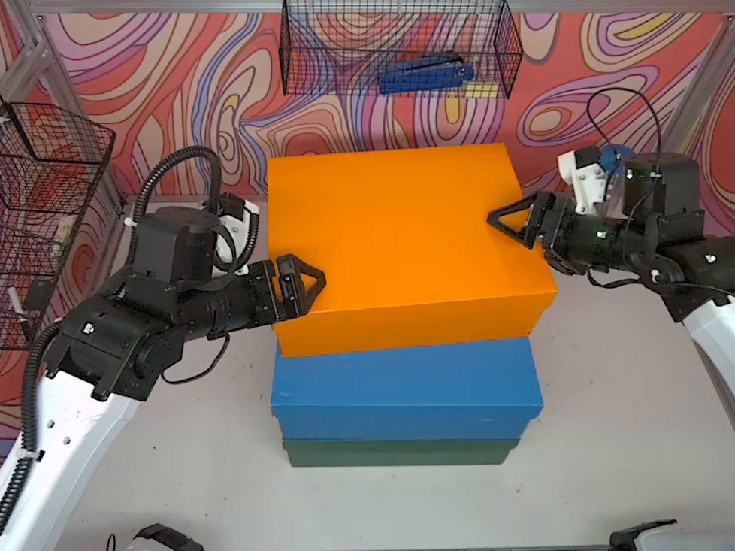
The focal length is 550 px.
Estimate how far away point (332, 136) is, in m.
1.150
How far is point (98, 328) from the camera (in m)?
0.430
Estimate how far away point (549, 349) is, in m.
1.009
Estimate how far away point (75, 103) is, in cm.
104.7
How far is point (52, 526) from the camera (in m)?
0.399
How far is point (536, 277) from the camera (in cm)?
65.2
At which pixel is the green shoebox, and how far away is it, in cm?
(302, 452), 80.3 cm
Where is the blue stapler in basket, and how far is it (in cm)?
(455, 72), 87.9 cm
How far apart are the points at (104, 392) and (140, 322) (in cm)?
5.8
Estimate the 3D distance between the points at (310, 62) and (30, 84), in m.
0.470
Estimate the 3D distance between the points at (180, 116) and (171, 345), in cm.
76.7
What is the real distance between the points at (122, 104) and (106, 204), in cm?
25.3
